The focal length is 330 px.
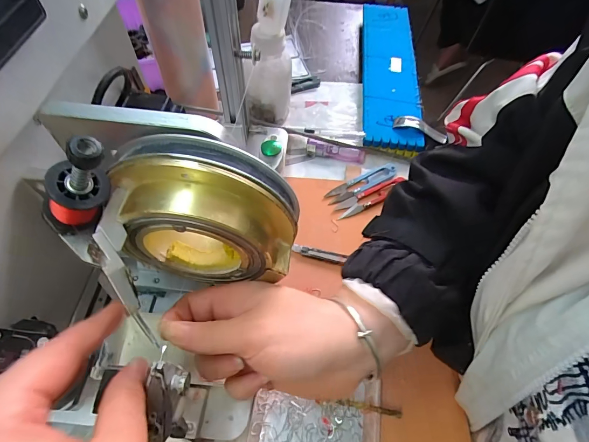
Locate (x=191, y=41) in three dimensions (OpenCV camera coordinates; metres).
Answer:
(-0.111, -0.193, 0.355)

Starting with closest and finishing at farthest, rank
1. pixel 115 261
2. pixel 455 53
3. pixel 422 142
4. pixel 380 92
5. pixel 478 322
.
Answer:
pixel 115 261
pixel 478 322
pixel 422 142
pixel 380 92
pixel 455 53

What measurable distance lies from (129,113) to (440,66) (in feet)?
5.186

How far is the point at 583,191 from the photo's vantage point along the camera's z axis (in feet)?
0.471

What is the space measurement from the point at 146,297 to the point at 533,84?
0.361 m

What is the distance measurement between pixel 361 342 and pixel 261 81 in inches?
12.63

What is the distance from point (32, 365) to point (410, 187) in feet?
0.836

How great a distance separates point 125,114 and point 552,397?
10.62 inches

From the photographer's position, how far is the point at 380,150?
43.9cm

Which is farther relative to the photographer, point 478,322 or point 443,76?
point 443,76

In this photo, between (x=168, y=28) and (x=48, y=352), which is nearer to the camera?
(x=48, y=352)

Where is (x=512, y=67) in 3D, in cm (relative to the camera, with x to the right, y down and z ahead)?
(81.1, -57.3, 123.0)

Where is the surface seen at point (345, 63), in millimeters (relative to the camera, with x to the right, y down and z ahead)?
(84, -261, 547)

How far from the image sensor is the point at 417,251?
0.771 feet

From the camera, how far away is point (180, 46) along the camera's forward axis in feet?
1.169

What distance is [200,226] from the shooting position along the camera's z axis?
0.175 m

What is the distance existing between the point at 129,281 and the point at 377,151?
355 mm

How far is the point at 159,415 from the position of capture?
0.560 feet

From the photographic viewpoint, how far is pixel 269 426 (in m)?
0.277

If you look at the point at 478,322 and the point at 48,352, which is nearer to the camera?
the point at 48,352

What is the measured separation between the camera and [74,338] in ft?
0.514

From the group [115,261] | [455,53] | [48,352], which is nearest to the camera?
[48,352]

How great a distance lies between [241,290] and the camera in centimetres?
22.3
